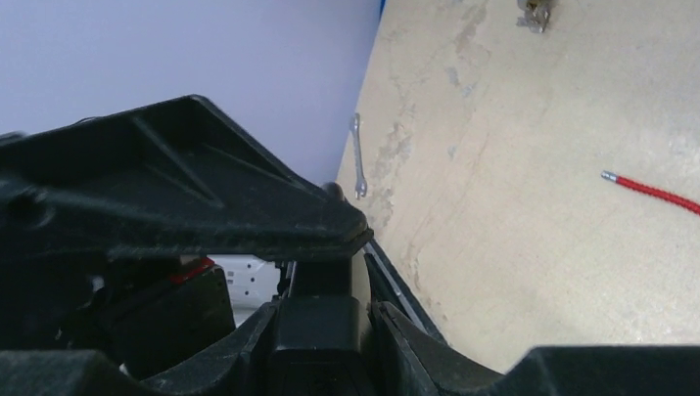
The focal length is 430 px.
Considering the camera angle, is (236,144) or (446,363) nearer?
(446,363)

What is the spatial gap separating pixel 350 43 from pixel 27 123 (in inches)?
22.42

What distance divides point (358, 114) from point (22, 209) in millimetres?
707

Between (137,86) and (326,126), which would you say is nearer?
(137,86)

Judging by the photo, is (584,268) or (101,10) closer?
(584,268)

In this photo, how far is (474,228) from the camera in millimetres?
446

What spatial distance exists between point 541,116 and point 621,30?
0.09 m

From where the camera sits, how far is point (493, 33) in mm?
455

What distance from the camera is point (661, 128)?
0.28 meters

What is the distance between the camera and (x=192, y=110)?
0.465 ft

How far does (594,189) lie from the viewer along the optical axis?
0.32 metres

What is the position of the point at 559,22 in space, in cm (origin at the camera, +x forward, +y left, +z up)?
(37.5, -18.2, 15.3)

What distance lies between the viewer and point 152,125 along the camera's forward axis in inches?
5.21

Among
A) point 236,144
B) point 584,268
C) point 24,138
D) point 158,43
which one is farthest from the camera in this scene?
point 158,43

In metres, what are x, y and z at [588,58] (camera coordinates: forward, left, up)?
(0.343, -0.190, 0.112)

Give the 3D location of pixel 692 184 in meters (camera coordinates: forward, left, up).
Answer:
(0.263, -0.208, 0.008)

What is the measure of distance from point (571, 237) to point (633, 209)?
0.05 meters

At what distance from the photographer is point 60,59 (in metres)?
0.66

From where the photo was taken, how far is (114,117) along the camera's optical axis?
12.4 centimetres

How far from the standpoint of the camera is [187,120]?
141 millimetres

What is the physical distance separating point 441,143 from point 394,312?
1.418 ft

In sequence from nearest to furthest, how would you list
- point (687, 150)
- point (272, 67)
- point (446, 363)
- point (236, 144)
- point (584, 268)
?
point (446, 363), point (236, 144), point (687, 150), point (584, 268), point (272, 67)
